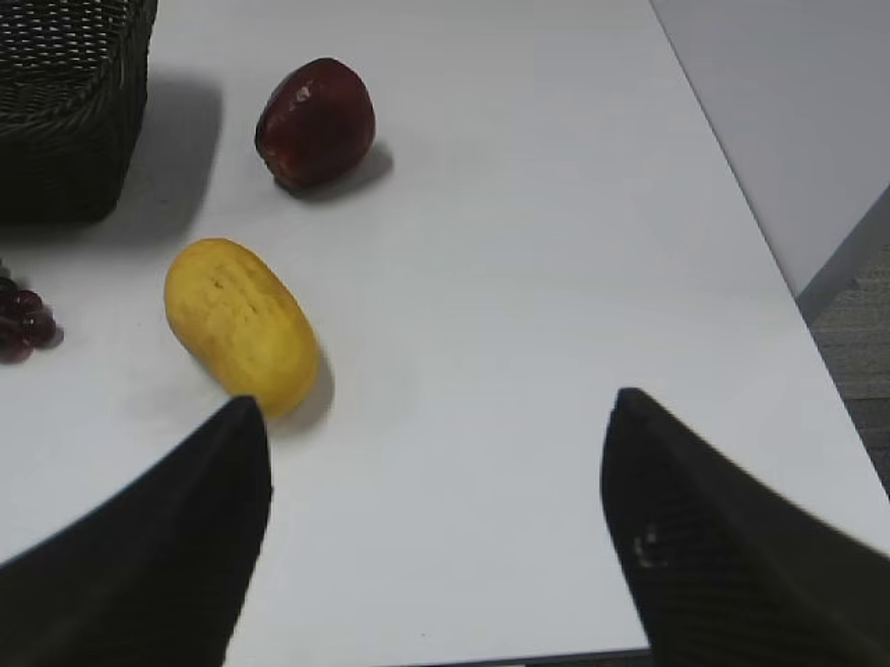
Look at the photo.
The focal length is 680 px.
the mango @ column 232, row 313 left or right of hand - Left
fingertip approach distance the mango @ column 232, row 313 - 21.2 centimetres
